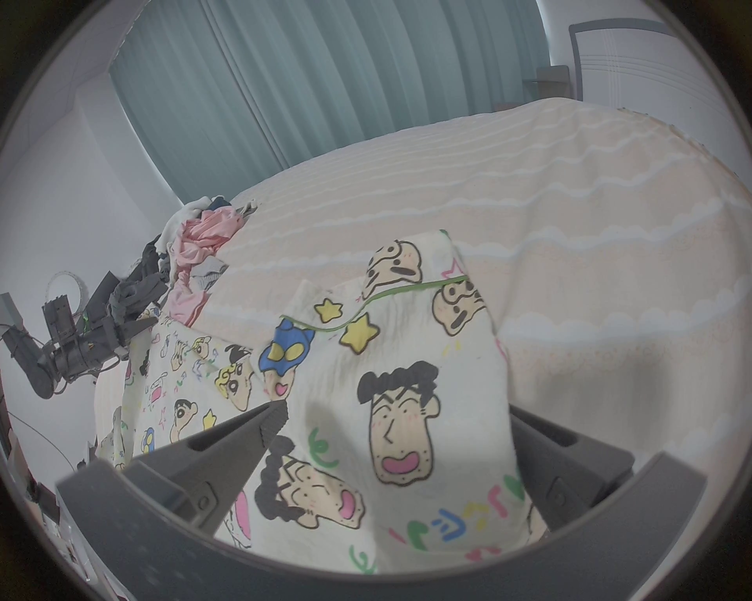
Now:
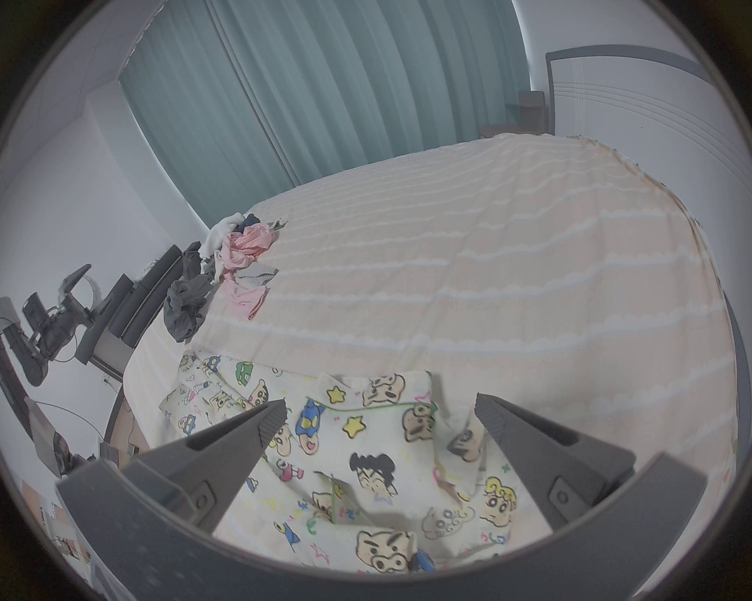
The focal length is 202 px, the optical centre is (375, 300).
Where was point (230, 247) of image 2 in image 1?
[184, 237]
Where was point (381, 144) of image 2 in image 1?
[382, 121]
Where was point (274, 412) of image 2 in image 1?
on the gripper
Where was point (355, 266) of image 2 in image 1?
[328, 257]
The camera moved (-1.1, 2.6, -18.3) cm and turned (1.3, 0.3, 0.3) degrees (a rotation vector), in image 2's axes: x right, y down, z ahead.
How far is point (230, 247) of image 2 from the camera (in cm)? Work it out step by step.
Same point in image 1: (184, 237)
Lens distortion: too large to triangulate
Estimated depth ≈ 56.0 cm
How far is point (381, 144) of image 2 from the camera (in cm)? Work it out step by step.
Same point in image 1: (382, 121)
Lens distortion: too large to triangulate
Estimated depth ≈ 112.6 cm
